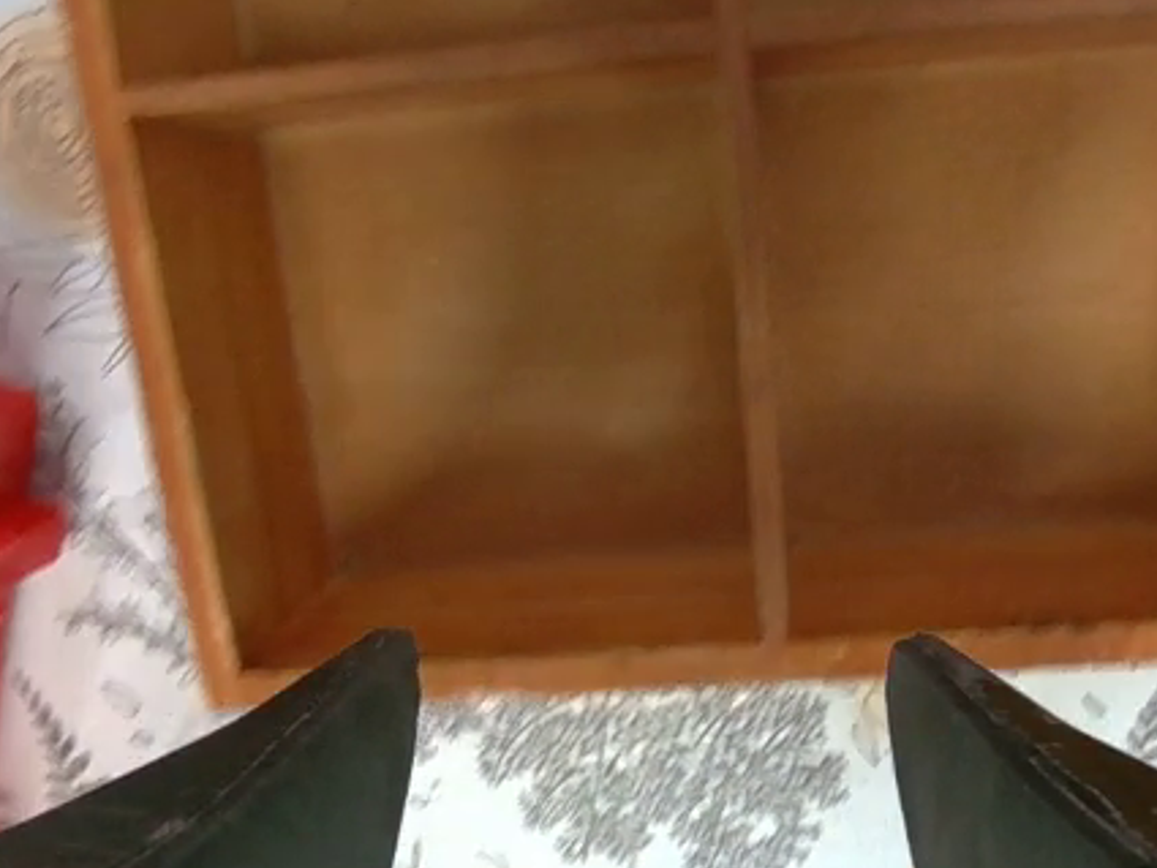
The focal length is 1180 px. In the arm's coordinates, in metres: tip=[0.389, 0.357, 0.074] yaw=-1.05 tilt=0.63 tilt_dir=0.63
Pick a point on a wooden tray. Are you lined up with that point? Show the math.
Wooden tray: pixel (581, 564)
Spot straight below the gripper: (684, 521)
Offset right in the picture ≈ -0.018 m
Offset up in the picture ≈ -0.007 m
Picture right, in the arm's axes = (cos(yaw), sin(yaw)) = (cos(-1.05), sin(-1.05)) = (0.498, -0.867)
Picture up, in the arm's axes = (-sin(yaw), cos(yaw)) = (0.867, 0.498)
Move = offset right × picture right + offset up × picture up = -0.018 × (0.498, -0.867) + (-0.007) × (0.867, 0.498) = (-0.015, 0.012) m
Target = tip + move = (0.389, 0.357) + (-0.015, 0.012) = (0.374, 0.369) m
Length of the move = √((-0.015)² + 0.012²) = 0.019 m
Lined up (within 0.02 m)? 0.019 < 0.02, so yes
